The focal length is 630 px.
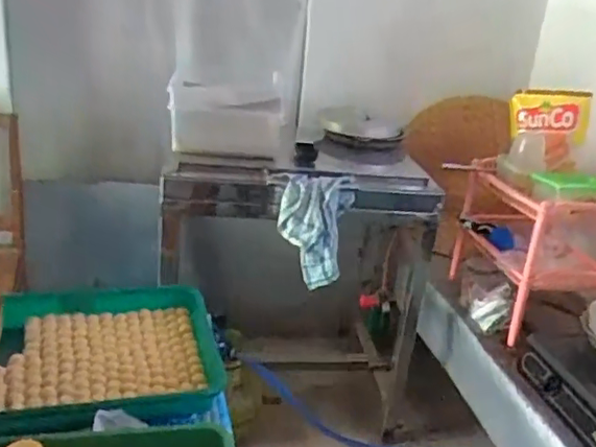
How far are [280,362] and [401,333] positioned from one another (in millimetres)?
375

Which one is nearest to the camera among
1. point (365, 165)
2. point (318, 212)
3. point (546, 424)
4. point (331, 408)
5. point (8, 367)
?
point (8, 367)

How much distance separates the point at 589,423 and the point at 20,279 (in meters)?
1.66

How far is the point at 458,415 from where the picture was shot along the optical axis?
182.0 centimetres

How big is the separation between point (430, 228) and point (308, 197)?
0.44 m

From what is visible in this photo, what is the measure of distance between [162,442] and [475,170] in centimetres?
116.8

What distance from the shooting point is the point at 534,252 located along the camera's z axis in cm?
142.2

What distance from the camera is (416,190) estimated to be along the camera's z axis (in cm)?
152.2

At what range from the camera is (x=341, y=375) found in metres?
1.91

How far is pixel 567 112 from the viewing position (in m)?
1.50

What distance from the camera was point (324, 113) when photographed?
5.746 ft

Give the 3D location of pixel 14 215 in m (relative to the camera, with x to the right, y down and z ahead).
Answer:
(-0.843, -0.023, 1.885)

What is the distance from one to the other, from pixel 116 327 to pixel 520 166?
1137 mm

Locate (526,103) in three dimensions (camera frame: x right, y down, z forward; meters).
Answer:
(0.570, -0.298, 1.543)

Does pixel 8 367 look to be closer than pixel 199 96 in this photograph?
Yes

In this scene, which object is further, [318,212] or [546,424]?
[318,212]

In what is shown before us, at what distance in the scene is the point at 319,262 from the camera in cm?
147.3

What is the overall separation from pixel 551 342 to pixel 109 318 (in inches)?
36.63

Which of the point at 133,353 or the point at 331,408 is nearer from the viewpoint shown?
the point at 133,353

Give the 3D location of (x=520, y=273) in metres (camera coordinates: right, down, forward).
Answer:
(0.535, 0.119, 1.490)

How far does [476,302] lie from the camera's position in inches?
63.10

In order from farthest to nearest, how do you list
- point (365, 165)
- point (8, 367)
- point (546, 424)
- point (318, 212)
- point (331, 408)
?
point (331, 408) → point (365, 165) → point (318, 212) → point (546, 424) → point (8, 367)

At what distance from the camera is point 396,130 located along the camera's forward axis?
1831 millimetres
